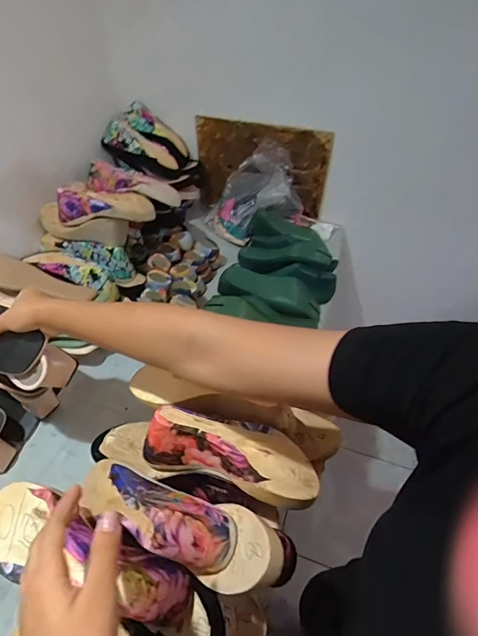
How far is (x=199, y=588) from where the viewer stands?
40.5 centimetres

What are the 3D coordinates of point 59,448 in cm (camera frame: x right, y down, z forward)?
(-32.6, 23.8, 68.6)

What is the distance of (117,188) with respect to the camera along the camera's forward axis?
904mm

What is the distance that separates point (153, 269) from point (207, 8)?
628 millimetres

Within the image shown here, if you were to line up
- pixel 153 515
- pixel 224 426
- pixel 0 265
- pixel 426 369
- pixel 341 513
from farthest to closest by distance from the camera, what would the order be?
pixel 341 513
pixel 0 265
pixel 224 426
pixel 153 515
pixel 426 369

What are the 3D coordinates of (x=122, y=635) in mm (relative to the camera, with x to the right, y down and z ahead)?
(-121, 331, 392)

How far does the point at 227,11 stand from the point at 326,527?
1.366m

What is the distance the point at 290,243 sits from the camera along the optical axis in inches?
37.01

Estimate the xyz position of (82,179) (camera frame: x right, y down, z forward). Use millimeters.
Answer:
(-438, -387, 1053)

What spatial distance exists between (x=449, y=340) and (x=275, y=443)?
26.9cm

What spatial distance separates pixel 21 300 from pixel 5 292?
0.354m

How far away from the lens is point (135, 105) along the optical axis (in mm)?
1052

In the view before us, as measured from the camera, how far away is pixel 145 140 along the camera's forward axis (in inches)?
39.76

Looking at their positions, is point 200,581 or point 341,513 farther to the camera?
point 341,513

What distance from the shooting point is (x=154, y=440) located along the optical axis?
18.59 inches

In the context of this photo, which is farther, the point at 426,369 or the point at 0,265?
the point at 0,265

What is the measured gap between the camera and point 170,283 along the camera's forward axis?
87.6 centimetres

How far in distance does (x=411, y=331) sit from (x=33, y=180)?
1.090 metres

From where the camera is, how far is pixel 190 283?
865 millimetres

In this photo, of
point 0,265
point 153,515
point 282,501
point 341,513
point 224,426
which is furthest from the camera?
point 341,513

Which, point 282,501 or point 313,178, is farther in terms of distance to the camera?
point 313,178

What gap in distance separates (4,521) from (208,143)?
0.997 meters

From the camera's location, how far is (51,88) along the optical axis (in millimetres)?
1009
